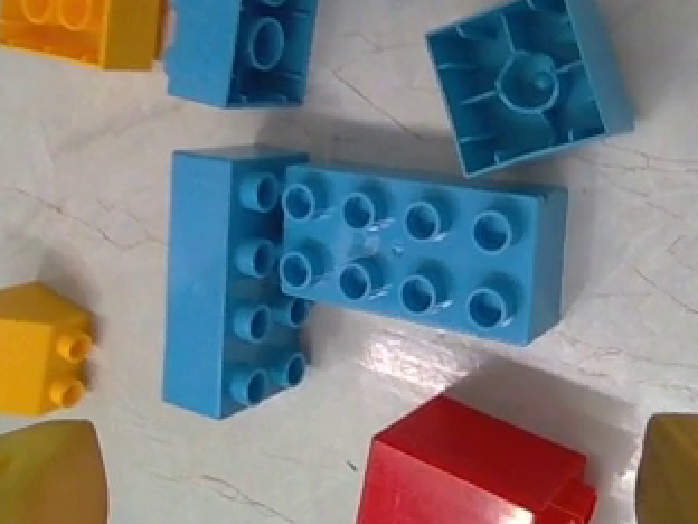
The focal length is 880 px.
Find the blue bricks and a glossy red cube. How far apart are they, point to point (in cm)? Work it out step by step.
Blue bricks: at (365, 256), depth ≈ 20.1 cm
Glossy red cube: at (466, 518), depth ≈ 17.6 cm
Gap in the image plane ≈ 5.3 cm
Depth gap = 20.1 - 17.6 = 2.5 cm
Total distance = √(gap in the image plane² + depth gap²) = √(5.3² + 2.5²) = 5.9 cm
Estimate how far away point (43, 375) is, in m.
0.268
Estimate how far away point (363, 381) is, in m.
0.225
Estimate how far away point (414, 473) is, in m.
0.182
